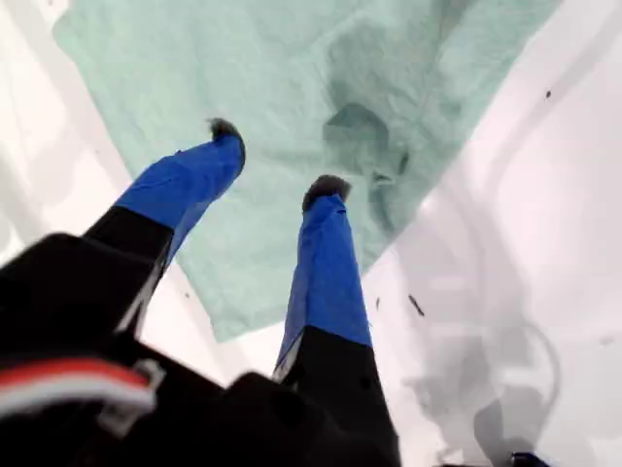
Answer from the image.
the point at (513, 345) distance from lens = 29.4 cm
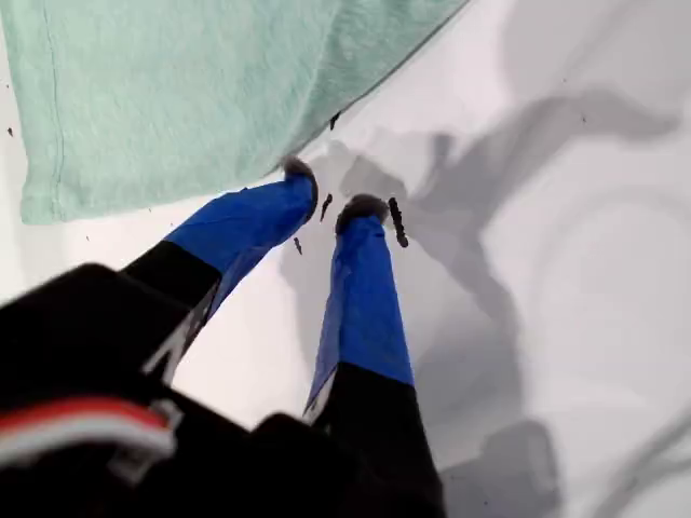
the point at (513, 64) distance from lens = 13.7 cm
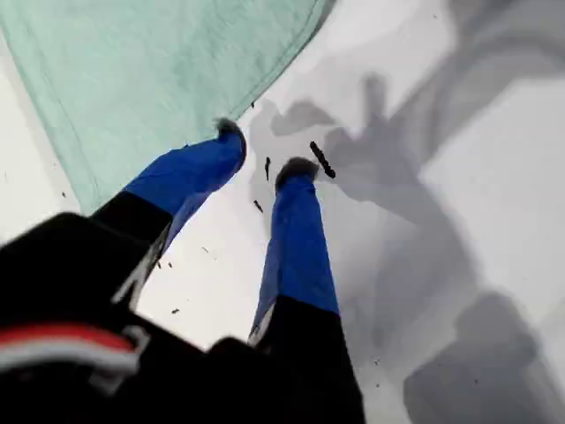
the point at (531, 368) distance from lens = 13.4 cm
